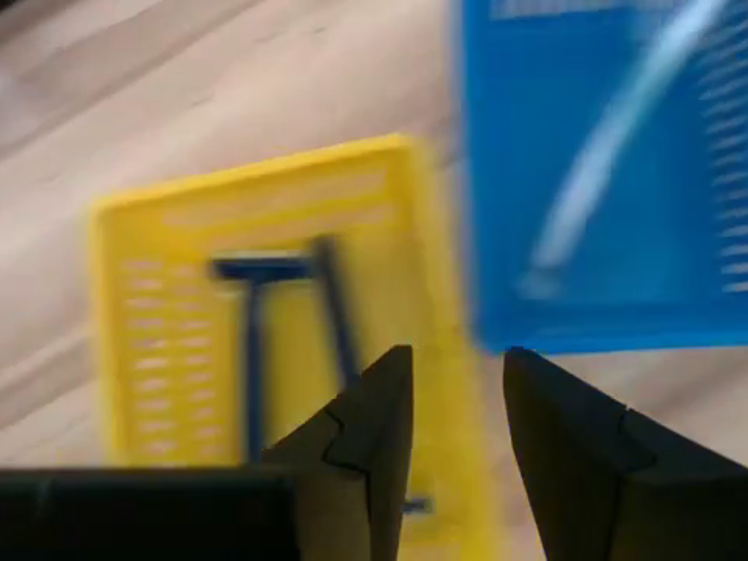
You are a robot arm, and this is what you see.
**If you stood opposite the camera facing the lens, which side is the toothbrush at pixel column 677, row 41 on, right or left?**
Left.

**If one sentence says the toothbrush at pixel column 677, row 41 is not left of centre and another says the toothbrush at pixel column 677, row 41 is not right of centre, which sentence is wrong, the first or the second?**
The second.

